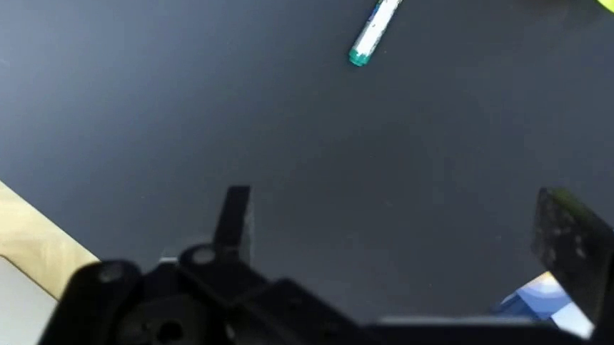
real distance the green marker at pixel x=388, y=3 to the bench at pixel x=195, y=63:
18.5 cm
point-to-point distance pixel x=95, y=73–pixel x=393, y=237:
35.5 cm
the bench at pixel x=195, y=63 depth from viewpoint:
48.6 cm
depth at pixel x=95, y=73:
48.5 cm
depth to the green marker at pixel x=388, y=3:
45.5 cm
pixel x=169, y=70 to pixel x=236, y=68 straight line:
6.3 cm
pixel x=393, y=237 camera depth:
59.3 cm
